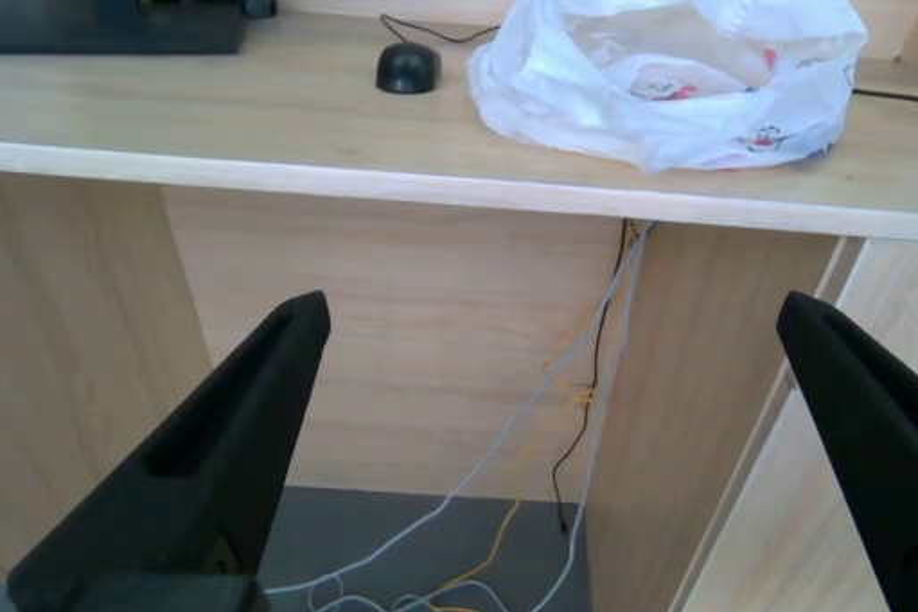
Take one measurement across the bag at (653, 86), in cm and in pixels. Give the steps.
True size ≈ 29.4 cm
Edges: (471, 86), (852, 86)
Size in pixels = 852 - 471 = 381 px
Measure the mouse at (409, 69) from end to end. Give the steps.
True size ≈ 5.2 cm
Edges: (378, 69), (439, 69)
Size in pixels = 439 - 378 = 61 px
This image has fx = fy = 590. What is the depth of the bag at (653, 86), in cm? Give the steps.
Distance from the camera = focal length * true size / size in pixels = 590 * 29.4 / 381 = 45.5 cm
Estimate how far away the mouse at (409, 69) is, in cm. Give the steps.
Distance from the camera = focal length * true size / size in pixels = 590 * 5.2 / 61 = 50.3 cm
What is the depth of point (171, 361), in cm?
95.1
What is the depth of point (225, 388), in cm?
9.9
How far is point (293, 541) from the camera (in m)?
1.191
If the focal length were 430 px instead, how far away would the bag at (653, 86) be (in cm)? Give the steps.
Distance from the camera = focal length * true size / size in pixels = 430 * 29.4 / 381 = 33.2 cm
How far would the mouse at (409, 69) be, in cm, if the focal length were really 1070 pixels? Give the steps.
Distance from the camera = focal length * true size / size in pixels = 1070 * 5.2 / 61 = 91.2 cm
